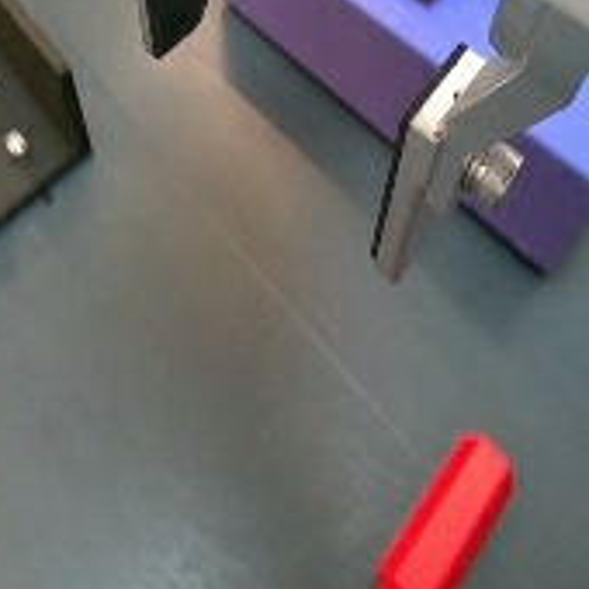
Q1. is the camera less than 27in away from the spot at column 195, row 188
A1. Yes

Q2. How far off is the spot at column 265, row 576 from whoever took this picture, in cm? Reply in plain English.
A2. The z-distance from the camera to the spot at column 265, row 576 is 21.0cm.

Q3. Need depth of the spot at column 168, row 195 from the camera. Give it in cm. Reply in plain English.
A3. The spot at column 168, row 195 has a depth from the camera of 27.8cm.

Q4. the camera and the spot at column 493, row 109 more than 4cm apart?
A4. Yes

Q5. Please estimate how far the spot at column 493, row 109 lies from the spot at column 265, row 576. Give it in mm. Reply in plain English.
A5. The distance of the spot at column 493, row 109 from the spot at column 265, row 576 is about 161mm.

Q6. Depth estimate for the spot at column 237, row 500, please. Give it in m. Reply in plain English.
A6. In this image, the depth of the spot at column 237, row 500 is roughly 0.220m.

